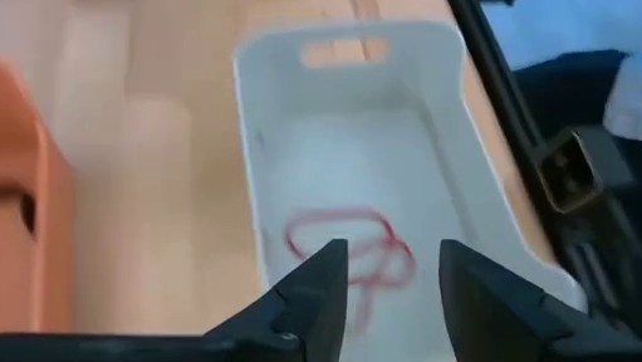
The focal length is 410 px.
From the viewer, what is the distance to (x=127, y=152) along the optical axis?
286 millimetres

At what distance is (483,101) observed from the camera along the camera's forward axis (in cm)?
32.7

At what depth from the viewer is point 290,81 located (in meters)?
0.267

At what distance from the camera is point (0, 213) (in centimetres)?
25.7

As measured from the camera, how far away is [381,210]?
272mm

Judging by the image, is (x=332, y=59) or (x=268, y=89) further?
(x=332, y=59)

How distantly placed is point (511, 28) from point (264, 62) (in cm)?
168.5

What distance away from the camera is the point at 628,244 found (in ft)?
0.755

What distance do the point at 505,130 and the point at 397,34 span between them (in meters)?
0.129

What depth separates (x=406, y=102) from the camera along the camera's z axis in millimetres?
305

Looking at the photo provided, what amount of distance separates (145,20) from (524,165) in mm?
323

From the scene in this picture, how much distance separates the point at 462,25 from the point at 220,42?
0.216m

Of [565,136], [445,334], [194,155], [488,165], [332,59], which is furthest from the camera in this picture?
[332,59]

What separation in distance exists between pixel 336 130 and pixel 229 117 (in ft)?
0.258

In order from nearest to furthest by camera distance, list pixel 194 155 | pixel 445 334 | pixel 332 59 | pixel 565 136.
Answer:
pixel 445 334 → pixel 565 136 → pixel 194 155 → pixel 332 59

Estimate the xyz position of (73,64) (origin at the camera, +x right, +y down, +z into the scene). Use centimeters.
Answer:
(-18.6, -8.7, 31.8)

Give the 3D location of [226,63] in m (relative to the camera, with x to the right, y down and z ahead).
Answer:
(-0.074, -0.092, 0.327)

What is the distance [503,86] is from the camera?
32.8 cm

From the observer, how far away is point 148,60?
12.75 inches

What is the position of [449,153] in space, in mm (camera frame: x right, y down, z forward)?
(88, -19, 275)

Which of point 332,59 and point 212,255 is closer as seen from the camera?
point 212,255

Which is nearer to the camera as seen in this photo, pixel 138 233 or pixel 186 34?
pixel 138 233
